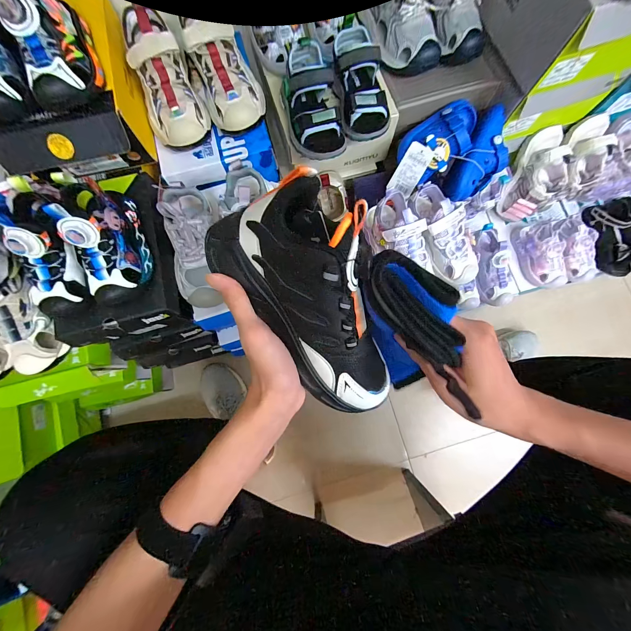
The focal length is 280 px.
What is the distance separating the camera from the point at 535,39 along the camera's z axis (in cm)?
43.5

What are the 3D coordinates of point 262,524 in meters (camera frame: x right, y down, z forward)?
(-0.076, 0.301, 0.396)

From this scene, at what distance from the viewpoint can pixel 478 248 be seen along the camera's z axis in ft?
2.16

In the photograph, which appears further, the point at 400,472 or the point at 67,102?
the point at 400,472

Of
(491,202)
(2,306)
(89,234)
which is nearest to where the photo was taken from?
(89,234)

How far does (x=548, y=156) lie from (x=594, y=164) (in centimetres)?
13.5

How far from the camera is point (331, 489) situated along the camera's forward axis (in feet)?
2.41

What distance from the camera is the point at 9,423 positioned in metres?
0.51

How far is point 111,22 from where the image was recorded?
16.87 inches

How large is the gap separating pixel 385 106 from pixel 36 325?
2.198ft

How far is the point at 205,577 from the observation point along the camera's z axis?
13.25 inches

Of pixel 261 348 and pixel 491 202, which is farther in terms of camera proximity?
pixel 491 202

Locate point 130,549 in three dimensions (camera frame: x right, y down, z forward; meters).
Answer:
(-0.137, 0.172, 0.203)

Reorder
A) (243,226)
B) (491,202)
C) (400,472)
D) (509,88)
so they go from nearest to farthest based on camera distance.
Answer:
(243,226)
(509,88)
(491,202)
(400,472)

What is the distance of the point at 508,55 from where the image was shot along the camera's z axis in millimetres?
477

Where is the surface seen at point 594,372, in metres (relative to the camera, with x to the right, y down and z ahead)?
(0.447, 0.091, 0.441)

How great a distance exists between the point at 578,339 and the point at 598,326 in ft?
0.21

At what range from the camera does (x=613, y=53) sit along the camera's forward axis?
44.4 cm

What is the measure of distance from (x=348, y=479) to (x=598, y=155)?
0.96 meters

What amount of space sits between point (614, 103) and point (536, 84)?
0.30 m

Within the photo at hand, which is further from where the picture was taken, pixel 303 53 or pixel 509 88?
pixel 509 88

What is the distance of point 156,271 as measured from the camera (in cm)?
41.8

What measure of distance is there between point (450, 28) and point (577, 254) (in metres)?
0.57
